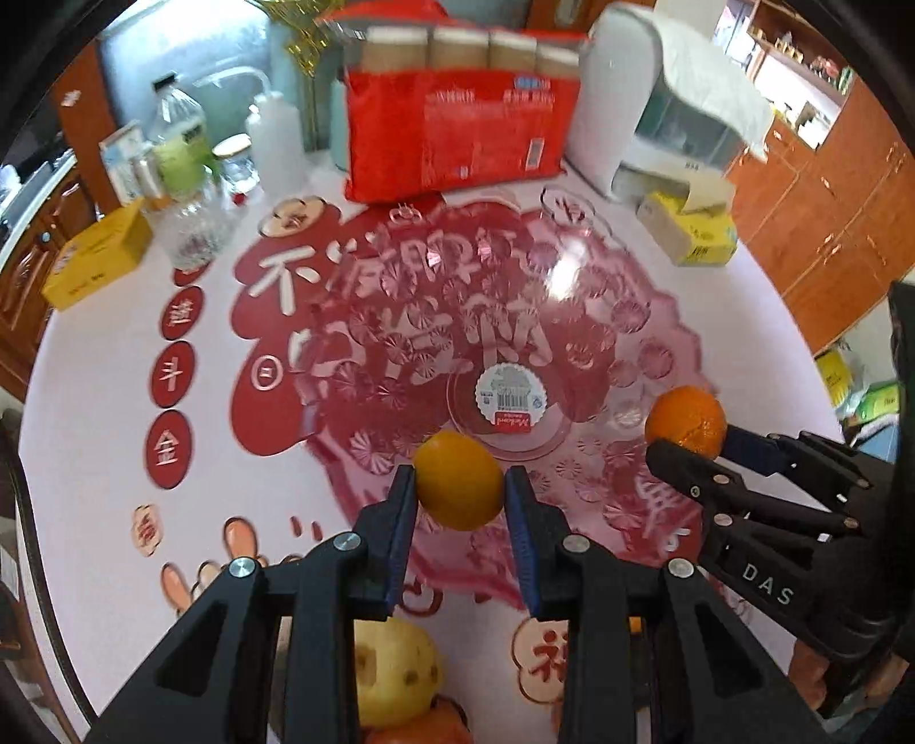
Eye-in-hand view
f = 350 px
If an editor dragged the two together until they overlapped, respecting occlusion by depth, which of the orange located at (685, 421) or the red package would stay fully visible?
The orange.

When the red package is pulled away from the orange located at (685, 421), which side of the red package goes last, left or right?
Right.

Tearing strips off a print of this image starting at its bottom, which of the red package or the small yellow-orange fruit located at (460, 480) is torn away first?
The small yellow-orange fruit.

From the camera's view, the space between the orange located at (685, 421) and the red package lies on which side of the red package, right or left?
Right.

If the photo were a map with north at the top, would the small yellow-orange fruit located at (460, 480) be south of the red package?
Yes.

